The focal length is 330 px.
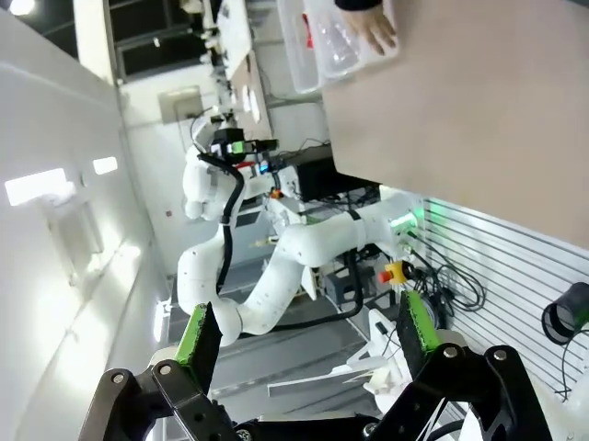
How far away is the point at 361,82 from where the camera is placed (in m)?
0.784

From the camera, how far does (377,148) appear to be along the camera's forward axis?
2.667ft

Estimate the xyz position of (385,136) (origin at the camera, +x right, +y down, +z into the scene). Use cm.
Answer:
(21.6, -21.8, 76.2)

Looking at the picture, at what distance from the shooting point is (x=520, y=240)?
1.958 feet

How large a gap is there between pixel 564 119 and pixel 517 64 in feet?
0.343

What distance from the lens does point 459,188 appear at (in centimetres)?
56.7

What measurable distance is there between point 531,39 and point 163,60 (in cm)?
436.5

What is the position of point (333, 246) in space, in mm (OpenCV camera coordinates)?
(103, 52, 892)

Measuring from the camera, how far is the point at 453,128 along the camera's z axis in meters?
0.533

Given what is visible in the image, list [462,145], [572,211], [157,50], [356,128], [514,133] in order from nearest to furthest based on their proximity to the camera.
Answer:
[572,211]
[514,133]
[462,145]
[356,128]
[157,50]

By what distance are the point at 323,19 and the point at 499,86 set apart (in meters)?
0.514

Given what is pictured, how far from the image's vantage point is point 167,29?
3.623 m

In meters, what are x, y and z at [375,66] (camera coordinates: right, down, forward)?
(0.186, -0.375, 0.702)

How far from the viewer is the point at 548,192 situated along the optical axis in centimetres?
37.3

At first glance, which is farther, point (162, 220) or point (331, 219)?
point (162, 220)

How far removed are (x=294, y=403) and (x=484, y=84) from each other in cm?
336.4

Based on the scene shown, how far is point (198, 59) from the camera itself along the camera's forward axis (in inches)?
152.62

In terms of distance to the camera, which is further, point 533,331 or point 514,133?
point 533,331

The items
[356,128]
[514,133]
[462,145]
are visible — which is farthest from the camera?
[356,128]

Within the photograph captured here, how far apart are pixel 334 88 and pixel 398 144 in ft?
1.104

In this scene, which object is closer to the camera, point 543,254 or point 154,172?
point 543,254

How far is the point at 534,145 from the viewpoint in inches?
14.83

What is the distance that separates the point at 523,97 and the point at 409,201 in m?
0.599
